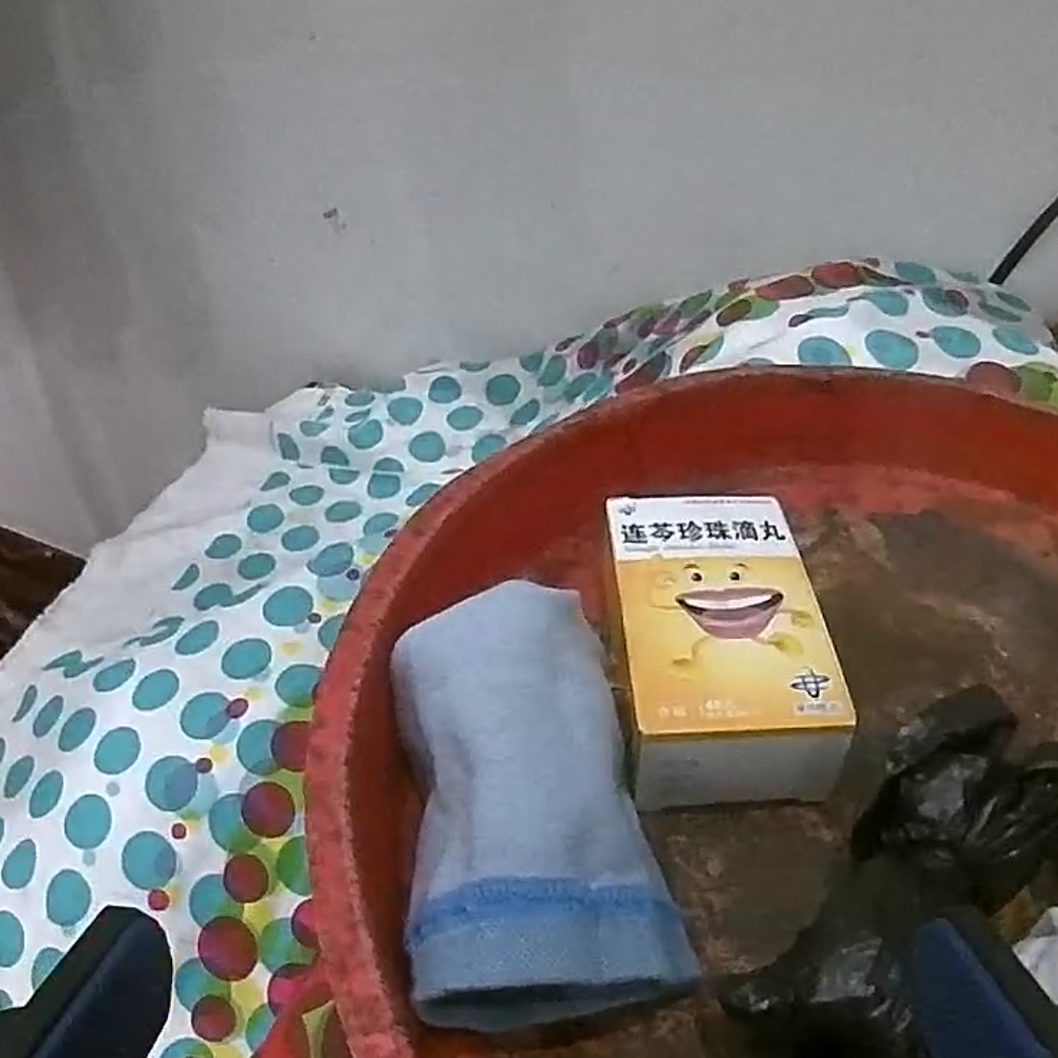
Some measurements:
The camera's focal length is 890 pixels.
please estimate depth for the red tray
Roughly 29.1cm.
How wide should I open the fingers to get around the yellow box?
Around 5.2cm across.
